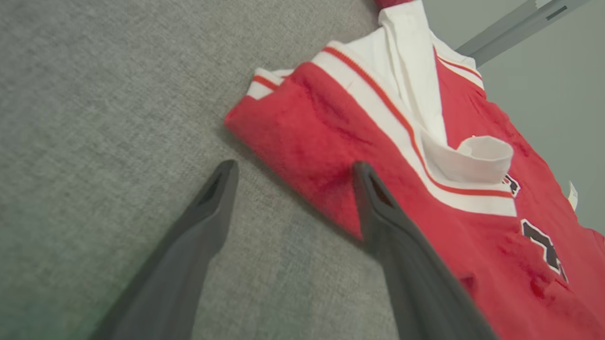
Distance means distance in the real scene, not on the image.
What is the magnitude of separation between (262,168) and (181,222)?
3.9cm

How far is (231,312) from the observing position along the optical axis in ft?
0.28

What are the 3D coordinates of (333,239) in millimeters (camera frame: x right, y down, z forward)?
(12, 28, 116)

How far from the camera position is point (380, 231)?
8.3 cm

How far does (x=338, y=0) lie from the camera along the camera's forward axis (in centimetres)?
19.5

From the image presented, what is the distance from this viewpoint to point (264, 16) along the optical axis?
13.6cm

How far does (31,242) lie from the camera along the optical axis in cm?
6.3

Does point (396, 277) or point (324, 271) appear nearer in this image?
point (396, 277)

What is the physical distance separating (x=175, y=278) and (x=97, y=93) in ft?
0.20

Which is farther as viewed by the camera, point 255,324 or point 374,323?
point 374,323

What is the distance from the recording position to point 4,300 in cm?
5.8

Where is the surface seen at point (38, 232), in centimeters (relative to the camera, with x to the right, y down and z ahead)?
(-6.4, 1.6, 6.4)

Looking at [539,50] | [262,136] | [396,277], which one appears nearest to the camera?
[396,277]

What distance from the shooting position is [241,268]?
0.09 metres

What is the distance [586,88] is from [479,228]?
0.67m

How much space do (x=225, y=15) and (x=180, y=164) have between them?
2.91 inches

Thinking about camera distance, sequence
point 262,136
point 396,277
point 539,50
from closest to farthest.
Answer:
point 396,277
point 262,136
point 539,50

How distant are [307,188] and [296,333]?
0.163ft

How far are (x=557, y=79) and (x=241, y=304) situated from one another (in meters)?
0.77

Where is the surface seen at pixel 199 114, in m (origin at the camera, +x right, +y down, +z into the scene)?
(-0.037, -0.020, 0.098)

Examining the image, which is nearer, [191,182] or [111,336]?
[111,336]

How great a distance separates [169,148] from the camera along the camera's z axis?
88mm

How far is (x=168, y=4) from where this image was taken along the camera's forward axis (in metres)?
0.10
